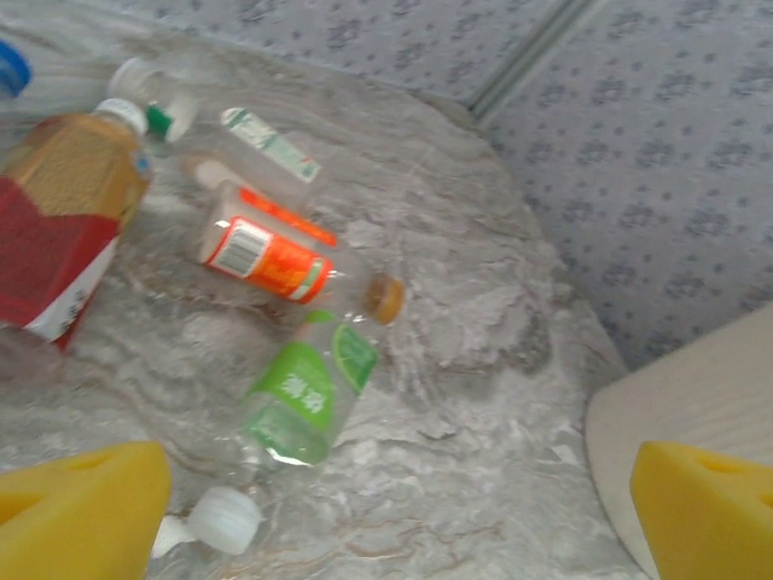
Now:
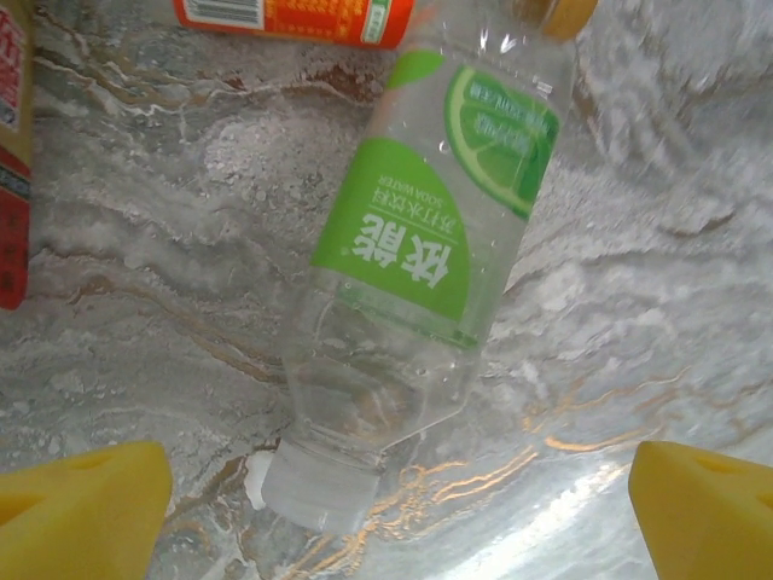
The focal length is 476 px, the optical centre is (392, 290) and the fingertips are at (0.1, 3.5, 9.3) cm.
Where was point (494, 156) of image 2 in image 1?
[349, 363]
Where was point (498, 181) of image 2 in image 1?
[349, 374]
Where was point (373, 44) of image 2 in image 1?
[292, 300]
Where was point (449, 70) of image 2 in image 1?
[334, 322]
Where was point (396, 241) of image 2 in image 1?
[302, 388]
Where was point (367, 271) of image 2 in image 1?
[286, 397]
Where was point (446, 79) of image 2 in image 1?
[333, 325]
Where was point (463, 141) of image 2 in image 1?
[337, 353]
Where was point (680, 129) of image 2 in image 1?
[432, 383]
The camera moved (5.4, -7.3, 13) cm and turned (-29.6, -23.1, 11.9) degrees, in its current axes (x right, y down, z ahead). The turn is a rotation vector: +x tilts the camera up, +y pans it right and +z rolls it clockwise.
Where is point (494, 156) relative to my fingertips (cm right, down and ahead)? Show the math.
Match in image 1: (349, 363)
Lens distortion: small
With the camera's turn undone = (349, 363) rotated by (29.6, 23.1, -11.9) degrees = (542, 90)
Shift in y = 90 - 156 = -66 px
Pixels from centre = 90 - 290 = -200 px
Depth = (focal length · move down - pixels from centre · move ahead) / shift = (476 · (-7.3) - (-200) · 13) / (-66) = (-3474.8 - (-2600)) / (-66) = -874.8 / (-66) = 13.3 cm
Right of the camera = (x - centre x) · depth / focal length = (494 - 392) · 13.3 / 476 = 2.9 cm
Down from the camera = (y - centre y) · depth / focal length = (156 - 290) · 13.3 / 476 = -3.7 cm
From the fingertips = (right, down, depth) - fingertips = (2.9, -3.7, 13.3) - (0.1, 3.5, 9.3) = (2.8, -7.2, 4.0) cm
Would closing now pinch that exact spot? no
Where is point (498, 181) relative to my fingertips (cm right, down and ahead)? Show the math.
Match in image 1: (349, 374)
Lens distortion: small
With the camera's turn undone = (349, 374) rotated by (29.6, 23.1, -11.9) degrees = (544, 102)
Shift in y = 102 - 181 = -79 px
Pixels from centre = 102 - 290 = -188 px
Depth = (focal length · move down - pixels from centre · move ahead) / shift = (476 · (-7.3) - (-188) · 13) / (-79) = (-3474.8 - (-2444)) / (-79) = -1030.8 / (-79) = 13.0 cm
Right of the camera = (x - centre x) · depth / focal length = (498 - 392) · 13.0 / 476 = 2.9 cm
Down from the camera = (y - centre y) · depth / focal length = (181 - 290) · 13.0 / 476 = -3.0 cm
From the fingertips = (right, down, depth) - fingertips = (2.9, -3.0, 13.0) - (0.1, 3.5, 9.3) = (2.8, -6.5, 3.7) cm
Would closing now pinch that exact spot? no
